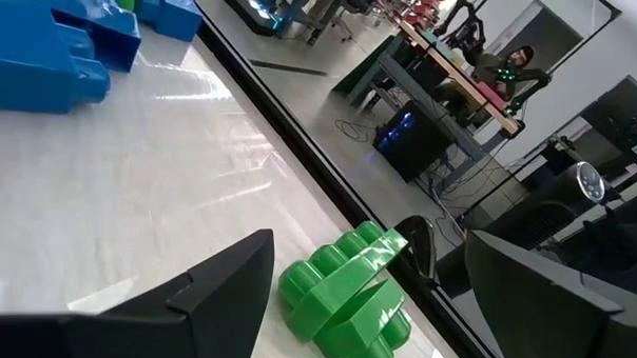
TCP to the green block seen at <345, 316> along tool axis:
7.0cm
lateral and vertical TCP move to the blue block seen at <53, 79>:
17.0cm left; 4.6cm up
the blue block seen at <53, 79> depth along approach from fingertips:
10.3cm
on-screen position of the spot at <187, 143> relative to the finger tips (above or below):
Above
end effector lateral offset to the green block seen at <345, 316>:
0.5cm left
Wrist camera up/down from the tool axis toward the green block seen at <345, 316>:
Down
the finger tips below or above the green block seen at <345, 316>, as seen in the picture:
Above
